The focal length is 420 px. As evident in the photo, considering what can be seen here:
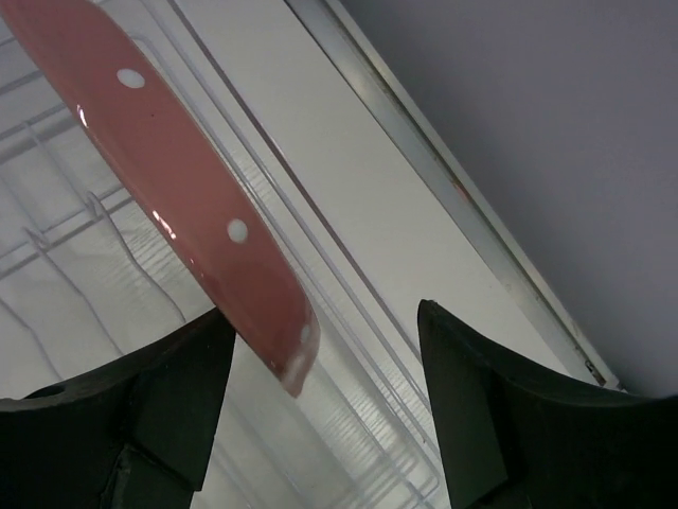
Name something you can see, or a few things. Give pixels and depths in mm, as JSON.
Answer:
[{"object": "dusty pink plate", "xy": [179, 170], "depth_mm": 109}]

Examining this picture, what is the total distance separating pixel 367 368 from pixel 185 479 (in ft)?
0.751

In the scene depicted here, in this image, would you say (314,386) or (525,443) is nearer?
(525,443)

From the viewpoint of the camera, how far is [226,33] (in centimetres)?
32.4

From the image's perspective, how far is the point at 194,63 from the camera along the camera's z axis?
31.5cm

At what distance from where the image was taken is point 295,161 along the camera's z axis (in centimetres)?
32.7

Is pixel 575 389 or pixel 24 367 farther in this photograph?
pixel 24 367

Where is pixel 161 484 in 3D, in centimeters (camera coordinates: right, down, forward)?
(-4.0, 5.0, 9.2)

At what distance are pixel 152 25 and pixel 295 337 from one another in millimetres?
294

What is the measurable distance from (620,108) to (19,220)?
0.386 meters

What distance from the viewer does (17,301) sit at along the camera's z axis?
0.879 feet

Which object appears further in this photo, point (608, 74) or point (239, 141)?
point (239, 141)

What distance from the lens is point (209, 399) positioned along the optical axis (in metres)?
0.125

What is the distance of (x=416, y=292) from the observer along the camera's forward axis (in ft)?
1.126

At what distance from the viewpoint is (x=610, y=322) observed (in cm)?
37.3

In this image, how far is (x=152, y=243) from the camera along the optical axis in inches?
11.59

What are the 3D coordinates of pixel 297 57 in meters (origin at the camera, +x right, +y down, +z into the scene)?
(-0.036, -0.161, 0.337)

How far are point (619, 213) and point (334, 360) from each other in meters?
0.232
